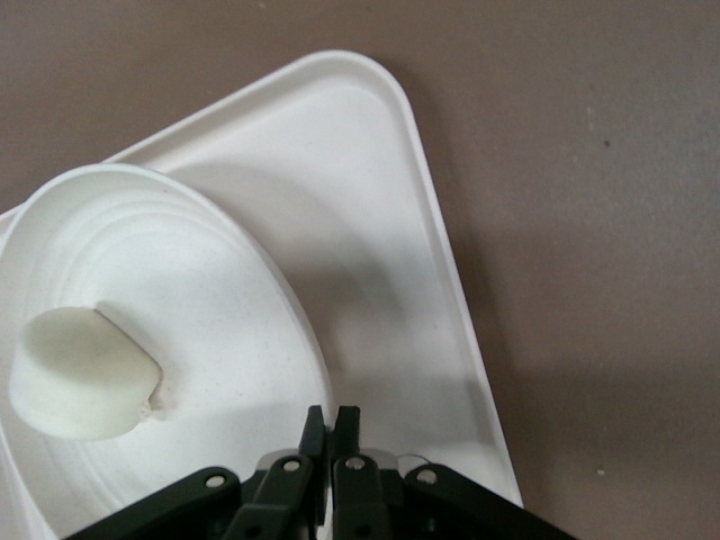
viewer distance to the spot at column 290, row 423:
0.171 meters.
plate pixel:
column 225, row 326
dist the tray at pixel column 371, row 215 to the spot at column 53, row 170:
0.186 meters.
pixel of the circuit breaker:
Circuit breaker not visible.
